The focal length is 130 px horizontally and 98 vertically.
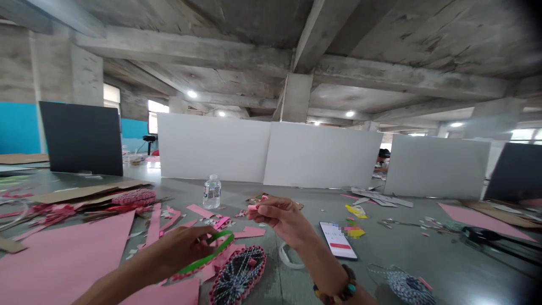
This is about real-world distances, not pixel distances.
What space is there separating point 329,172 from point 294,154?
0.354 metres

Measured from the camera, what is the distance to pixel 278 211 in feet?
0.686

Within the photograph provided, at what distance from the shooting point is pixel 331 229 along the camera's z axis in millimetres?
531

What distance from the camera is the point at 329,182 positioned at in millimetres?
1050

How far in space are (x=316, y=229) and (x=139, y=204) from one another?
0.800 meters

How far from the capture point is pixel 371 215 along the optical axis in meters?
0.694

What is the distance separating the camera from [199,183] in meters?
0.903

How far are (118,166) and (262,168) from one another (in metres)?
1.166

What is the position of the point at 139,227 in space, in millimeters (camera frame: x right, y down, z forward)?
(-480, 356, 476)

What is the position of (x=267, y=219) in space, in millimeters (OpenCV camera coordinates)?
(-11, 169, 252)

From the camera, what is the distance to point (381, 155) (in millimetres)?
2618

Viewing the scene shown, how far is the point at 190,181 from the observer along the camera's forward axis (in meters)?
0.949

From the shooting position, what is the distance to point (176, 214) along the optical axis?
0.569 metres

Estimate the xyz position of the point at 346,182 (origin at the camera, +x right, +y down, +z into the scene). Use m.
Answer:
(0.600, 0.332, 1.082)

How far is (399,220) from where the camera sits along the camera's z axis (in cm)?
68.2
